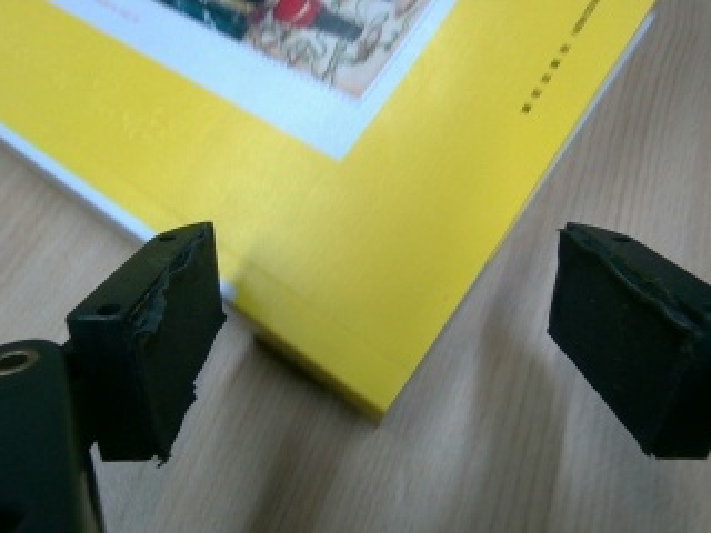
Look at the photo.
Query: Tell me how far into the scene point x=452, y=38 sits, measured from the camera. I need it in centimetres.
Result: Depth: 11.3 cm.
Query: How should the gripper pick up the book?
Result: Close the fingers gently on its corner and lift slowly, so the cover isn't bent or creased.
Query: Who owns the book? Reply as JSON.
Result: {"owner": null, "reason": "can't tell from the photo"}
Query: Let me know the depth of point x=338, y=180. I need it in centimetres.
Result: I'd say 10.2 cm.
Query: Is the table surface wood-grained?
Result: Yes, it is.
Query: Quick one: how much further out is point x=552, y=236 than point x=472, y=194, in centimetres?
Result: 2.5 cm behind.
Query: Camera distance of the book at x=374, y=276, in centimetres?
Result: That's 9.5 cm.
